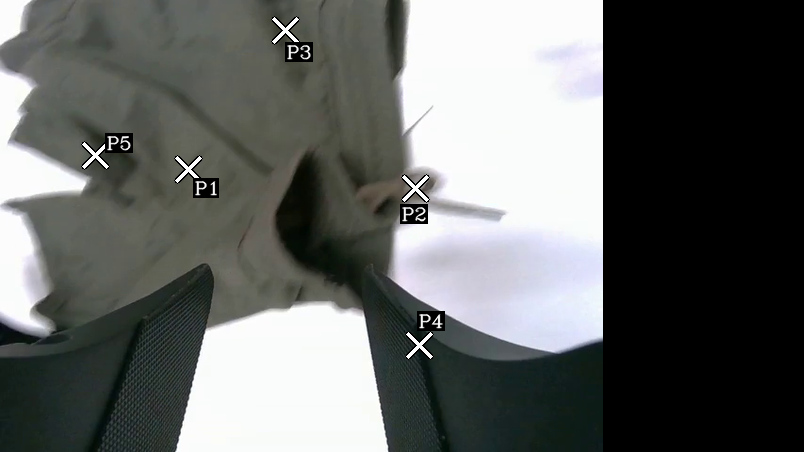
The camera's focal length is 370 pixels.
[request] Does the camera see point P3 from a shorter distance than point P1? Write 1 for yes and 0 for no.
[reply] 1
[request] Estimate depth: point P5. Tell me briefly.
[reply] 0.355 m.
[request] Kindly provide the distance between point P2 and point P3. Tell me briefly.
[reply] Straight line: 0.159 m.
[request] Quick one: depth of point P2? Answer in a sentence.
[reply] The depth is 0.277 m.
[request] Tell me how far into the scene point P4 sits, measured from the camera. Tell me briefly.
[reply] 0.079 m, roughly.
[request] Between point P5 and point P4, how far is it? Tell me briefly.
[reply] About 0.369 m apart.
